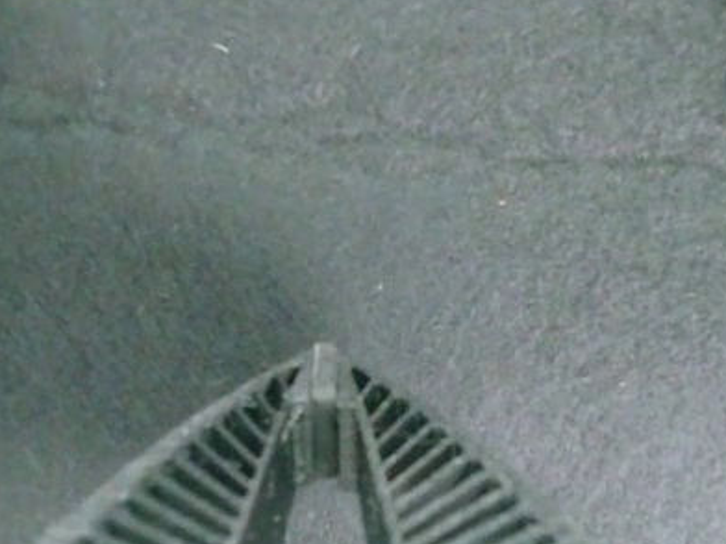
Q1. Straight-line distance, the point at (530, 156) to the point at (599, 476), in cm?
A1. 5.8 cm

Q2. Is the point at (530, 156) less than 11 cm from the camera?
A2. no

Q3. Can you estimate how far the point at (676, 106) is from the point at (195, 391), in cm?
A3. 10.1 cm

Q4. Find the real distance, not the image one, between the point at (632, 10) and the point at (375, 302). (in cm)
A4. 7.1 cm

Q5. Please tell me the depth of the point at (632, 10) as seen from the camera. (in cm)
A5. 15.2 cm

Q6. How far away from the viewer does the point at (676, 106) sit, in cm?
A6. 14.9 cm

